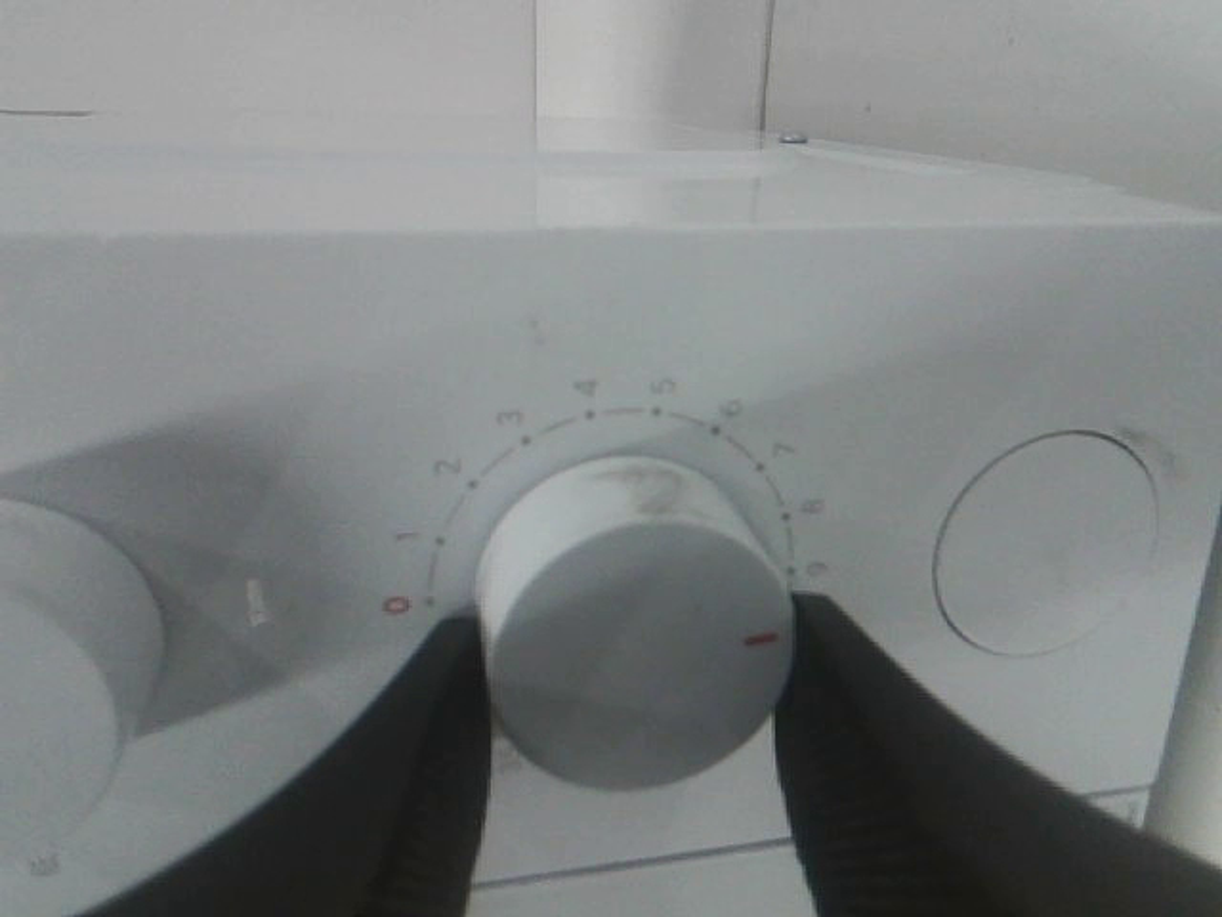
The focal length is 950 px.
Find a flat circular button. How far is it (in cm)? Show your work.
Location: (1043, 543)
Edges: (953, 626), (1137, 459)
Size in the image = √((1137 - 953)² + (626 - 459)²) = 248 px
True size ≈ 3.4 cm
Distance = focal length × true size / size in the image = 950 × 3.4 / 248 = 13.0 cm
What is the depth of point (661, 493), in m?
0.107
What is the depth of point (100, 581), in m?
0.100
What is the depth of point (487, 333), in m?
0.108
